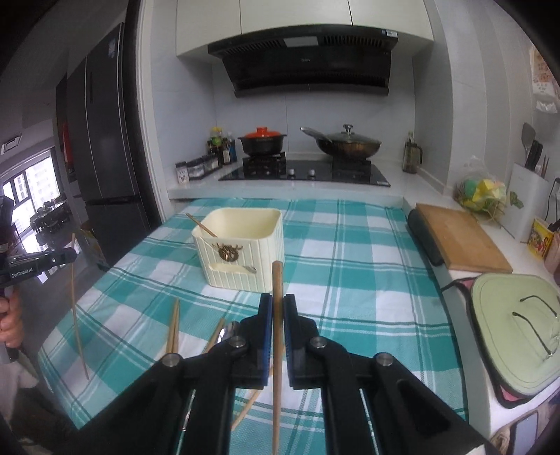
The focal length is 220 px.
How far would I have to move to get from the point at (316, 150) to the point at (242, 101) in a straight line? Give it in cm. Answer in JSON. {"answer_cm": 58.2}
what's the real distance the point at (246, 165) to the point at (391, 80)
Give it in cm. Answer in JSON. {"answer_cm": 101.1}
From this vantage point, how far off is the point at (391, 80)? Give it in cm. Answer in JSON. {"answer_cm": 85.1}
